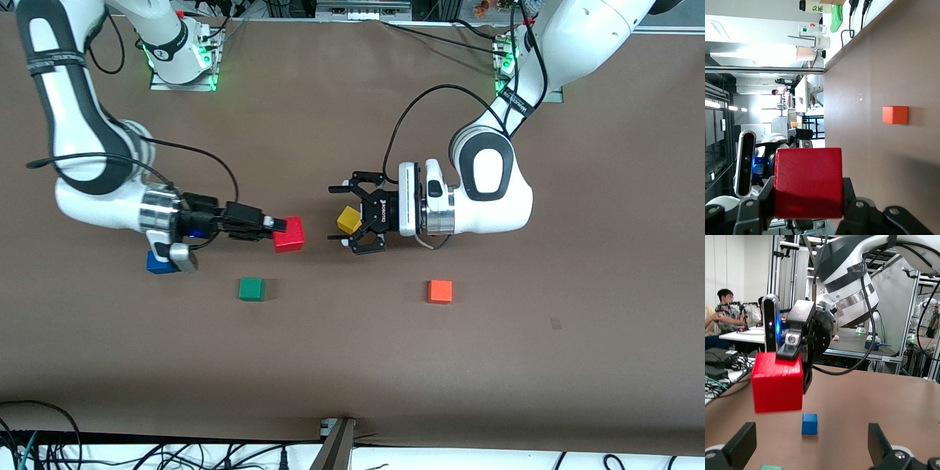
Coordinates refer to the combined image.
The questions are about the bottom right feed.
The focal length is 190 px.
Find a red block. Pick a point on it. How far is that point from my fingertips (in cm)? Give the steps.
Where the fingertips would meet: at (812, 426), depth: about 16.4 cm
Red block: at (777, 382), depth: about 25.0 cm
Ahead = object depth - fingertip depth = 25.0 - 16.4 = 8.6 cm
Right of the fingertips: about -5.3 cm
Down from the fingertips: about -2.6 cm
Distance = sqrt(ahead^2 + right^2 + down^2) = sqrt(8.6^2 + (-5.3)^2 + (-2.6)^2) = 10.4 cm
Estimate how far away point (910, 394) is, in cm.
104.0
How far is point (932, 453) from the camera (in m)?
0.60
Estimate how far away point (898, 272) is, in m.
2.20
